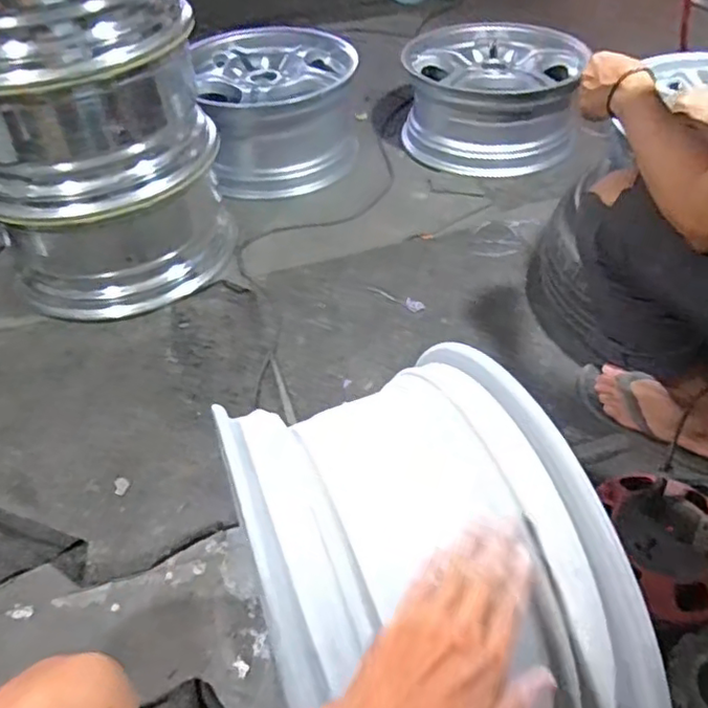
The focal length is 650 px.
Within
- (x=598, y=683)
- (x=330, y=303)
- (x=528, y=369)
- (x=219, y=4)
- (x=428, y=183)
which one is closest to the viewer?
(x=598, y=683)

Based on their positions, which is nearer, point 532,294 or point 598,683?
point 598,683

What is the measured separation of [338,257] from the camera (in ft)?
4.16

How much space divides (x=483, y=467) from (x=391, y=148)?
1190mm

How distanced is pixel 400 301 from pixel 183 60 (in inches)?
20.99

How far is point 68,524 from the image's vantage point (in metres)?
0.93

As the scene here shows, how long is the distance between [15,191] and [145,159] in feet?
0.70

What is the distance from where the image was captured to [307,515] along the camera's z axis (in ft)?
1.43

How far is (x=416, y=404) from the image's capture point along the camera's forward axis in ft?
1.81

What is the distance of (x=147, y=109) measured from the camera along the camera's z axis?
1004 mm

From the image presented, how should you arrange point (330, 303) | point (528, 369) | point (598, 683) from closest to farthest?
point (598, 683) → point (528, 369) → point (330, 303)

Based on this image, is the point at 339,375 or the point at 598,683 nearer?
the point at 598,683

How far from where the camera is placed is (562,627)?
17.00 inches

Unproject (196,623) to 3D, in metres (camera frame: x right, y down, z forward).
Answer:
(-0.198, 0.340, 0.824)

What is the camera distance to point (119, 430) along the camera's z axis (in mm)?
991

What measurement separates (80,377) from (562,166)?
1031mm

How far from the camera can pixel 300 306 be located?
1.16 meters

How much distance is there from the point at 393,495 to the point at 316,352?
0.63m

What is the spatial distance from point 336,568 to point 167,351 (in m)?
0.77

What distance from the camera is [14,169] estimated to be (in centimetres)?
101.8

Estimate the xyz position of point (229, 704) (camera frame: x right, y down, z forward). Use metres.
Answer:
(-0.145, 0.408, 0.762)

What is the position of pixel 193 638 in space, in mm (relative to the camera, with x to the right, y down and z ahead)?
(-200, 353, 812)

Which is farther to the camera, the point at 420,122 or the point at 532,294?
the point at 420,122
